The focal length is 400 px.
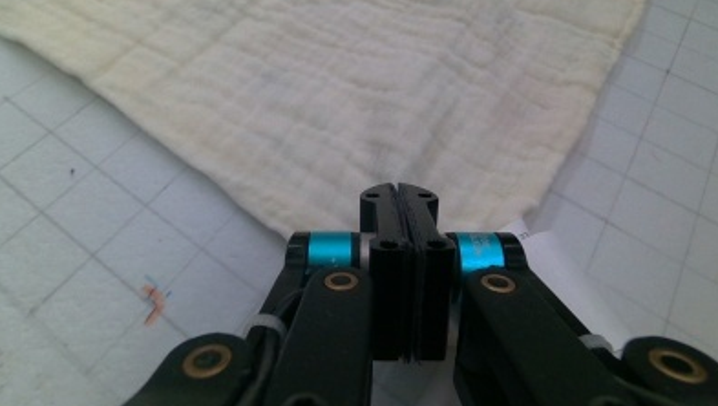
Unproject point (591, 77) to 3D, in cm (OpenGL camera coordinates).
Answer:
(8.8, 4.7, -14.9)

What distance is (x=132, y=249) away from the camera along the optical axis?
0.111 m

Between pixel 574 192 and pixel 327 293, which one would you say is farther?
pixel 574 192

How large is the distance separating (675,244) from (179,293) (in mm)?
145

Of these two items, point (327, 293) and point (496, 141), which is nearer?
point (327, 293)

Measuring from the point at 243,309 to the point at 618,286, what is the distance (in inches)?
4.12

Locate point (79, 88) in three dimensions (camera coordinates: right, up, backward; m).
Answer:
(-0.098, 0.040, -0.136)

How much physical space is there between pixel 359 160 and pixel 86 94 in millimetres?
97

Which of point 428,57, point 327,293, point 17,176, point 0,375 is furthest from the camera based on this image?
point 428,57

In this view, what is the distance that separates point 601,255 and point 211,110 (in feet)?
0.433

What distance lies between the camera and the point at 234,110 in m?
0.134

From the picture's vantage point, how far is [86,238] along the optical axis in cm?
11.1

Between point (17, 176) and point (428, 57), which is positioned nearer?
point (17, 176)

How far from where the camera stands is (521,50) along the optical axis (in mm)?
154

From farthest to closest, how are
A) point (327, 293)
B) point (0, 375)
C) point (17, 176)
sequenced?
point (17, 176)
point (0, 375)
point (327, 293)

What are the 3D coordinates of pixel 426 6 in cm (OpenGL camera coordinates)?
(2.8, 8.2, -16.3)

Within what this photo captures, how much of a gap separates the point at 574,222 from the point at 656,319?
0.108 feet

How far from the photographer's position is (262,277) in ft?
0.357

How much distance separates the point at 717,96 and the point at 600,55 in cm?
4.4

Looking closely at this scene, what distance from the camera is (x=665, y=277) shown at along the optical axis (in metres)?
0.115

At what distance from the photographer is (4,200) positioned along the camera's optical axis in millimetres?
116

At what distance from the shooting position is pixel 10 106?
0.131 m

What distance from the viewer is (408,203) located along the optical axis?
0.091 m
